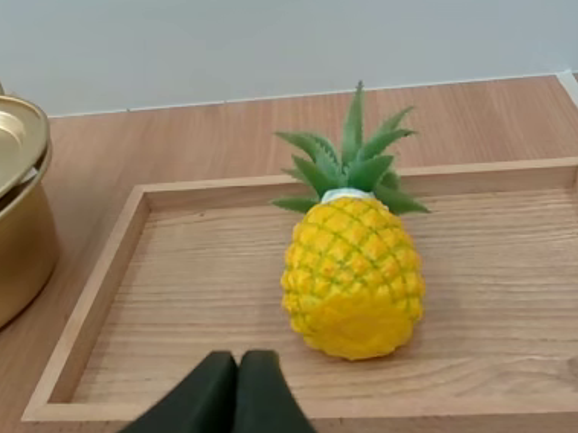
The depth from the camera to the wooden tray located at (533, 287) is 11 in.
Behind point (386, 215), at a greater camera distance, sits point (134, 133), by 9 in.
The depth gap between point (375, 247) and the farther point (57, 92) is 10 in.
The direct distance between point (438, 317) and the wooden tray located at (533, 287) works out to 2 in.
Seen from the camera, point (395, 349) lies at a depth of 10 in.
